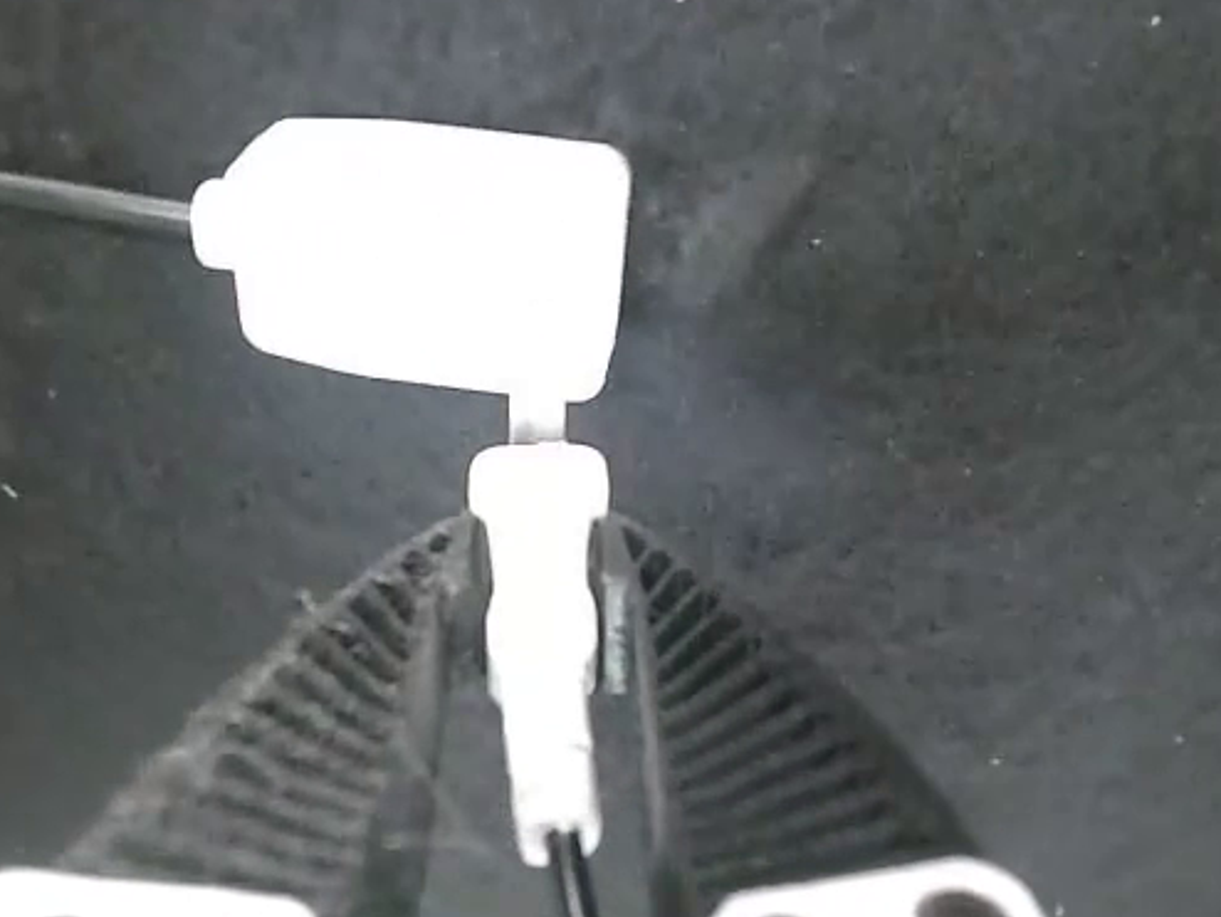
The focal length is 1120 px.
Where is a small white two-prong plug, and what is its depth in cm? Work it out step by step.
Position in the image: (537, 626)
Opposite edges: (488, 655), (596, 655)
Apparent span = 596 - 488 = 108 px
Physical span ≈ 1.2 cm
Depth = focal length · physical span / apparent span = 1120 · 1.2 / 108 = 12.4 cm
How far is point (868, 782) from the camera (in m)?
0.090
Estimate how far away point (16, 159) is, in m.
0.154
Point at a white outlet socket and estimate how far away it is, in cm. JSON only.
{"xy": [423, 280], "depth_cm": 14.0}
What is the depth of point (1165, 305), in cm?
15.8
